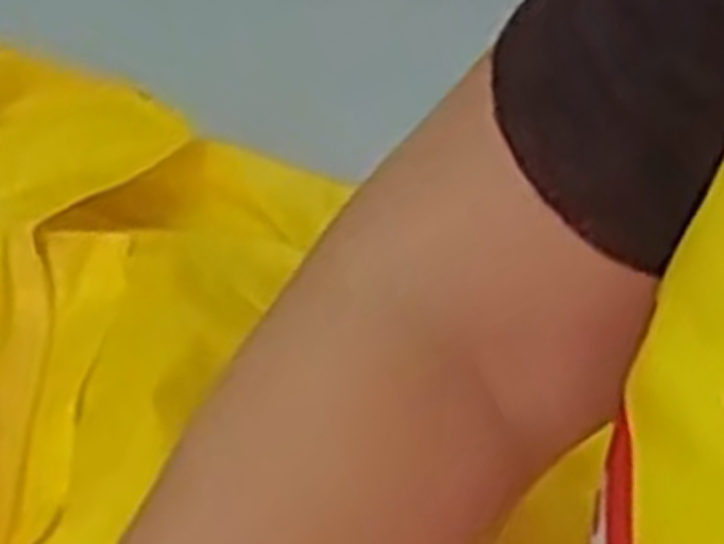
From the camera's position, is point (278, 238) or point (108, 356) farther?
point (278, 238)

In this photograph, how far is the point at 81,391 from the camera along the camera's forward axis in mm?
565

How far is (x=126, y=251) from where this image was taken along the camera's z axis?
0.631 m

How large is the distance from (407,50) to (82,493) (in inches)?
27.54

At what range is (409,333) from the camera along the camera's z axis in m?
0.330

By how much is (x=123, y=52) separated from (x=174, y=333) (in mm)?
480

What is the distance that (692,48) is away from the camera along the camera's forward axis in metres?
0.283

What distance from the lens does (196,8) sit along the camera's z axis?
979 millimetres

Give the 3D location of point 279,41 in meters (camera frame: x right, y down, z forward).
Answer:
(-0.061, -0.171, 1.050)

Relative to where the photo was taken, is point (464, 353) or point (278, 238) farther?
point (278, 238)

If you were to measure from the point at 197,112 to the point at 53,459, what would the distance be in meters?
0.518

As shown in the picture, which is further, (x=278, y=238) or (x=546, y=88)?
(x=278, y=238)

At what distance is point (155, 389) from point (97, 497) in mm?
44

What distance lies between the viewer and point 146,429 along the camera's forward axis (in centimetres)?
48.5

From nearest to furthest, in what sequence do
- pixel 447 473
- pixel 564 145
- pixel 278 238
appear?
pixel 564 145 → pixel 447 473 → pixel 278 238

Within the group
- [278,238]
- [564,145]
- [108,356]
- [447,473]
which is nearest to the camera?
[564,145]

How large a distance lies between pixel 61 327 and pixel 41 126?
0.122 m

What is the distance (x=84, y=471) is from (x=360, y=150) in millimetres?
669

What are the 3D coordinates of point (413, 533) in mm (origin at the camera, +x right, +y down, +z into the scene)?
(11, 60, 335)

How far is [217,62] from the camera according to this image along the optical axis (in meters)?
1.026

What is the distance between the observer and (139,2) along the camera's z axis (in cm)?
94.4

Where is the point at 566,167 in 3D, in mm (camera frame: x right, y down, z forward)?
(42, -22, 306)

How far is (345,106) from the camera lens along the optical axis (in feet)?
3.675
